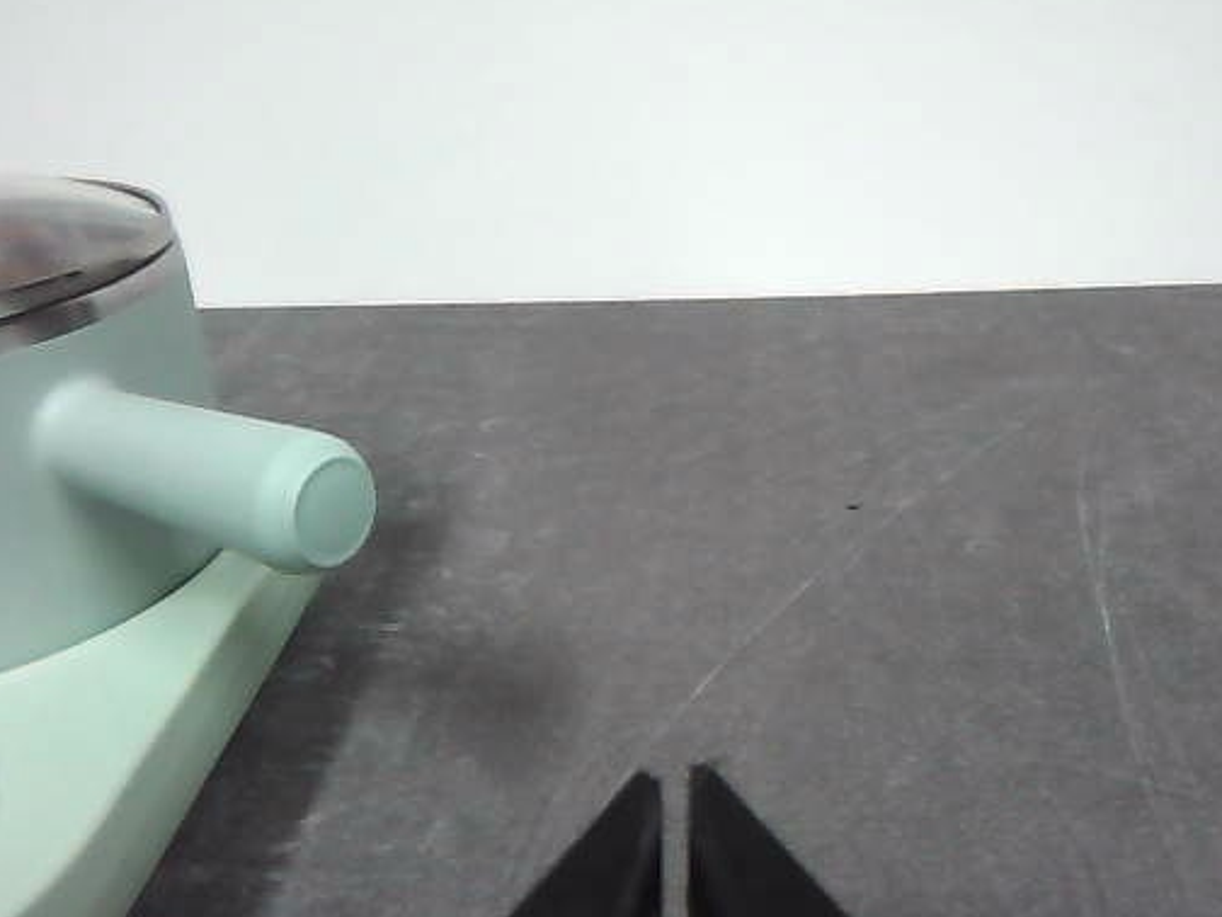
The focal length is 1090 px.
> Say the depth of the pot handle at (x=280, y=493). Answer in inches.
9.1
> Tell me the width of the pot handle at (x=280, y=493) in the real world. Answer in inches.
1.1
